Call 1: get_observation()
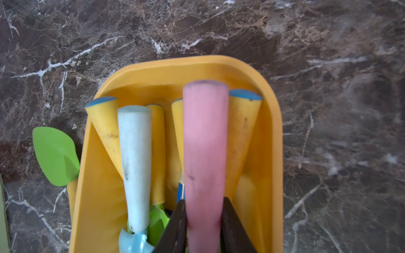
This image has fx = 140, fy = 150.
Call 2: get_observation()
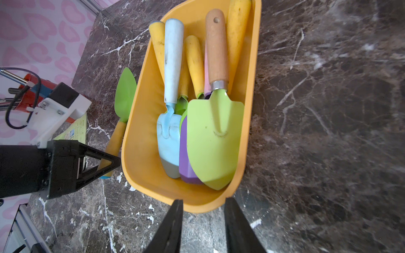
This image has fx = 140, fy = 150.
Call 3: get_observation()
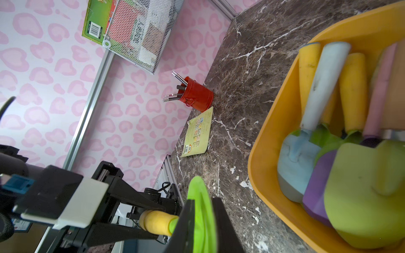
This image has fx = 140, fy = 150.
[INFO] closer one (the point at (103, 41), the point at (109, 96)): the point at (103, 41)
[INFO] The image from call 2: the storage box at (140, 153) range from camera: 207 mm
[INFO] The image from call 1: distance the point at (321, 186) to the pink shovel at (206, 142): 136 mm
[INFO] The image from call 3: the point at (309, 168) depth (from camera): 183 mm
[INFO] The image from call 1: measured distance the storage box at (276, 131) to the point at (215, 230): 64 mm
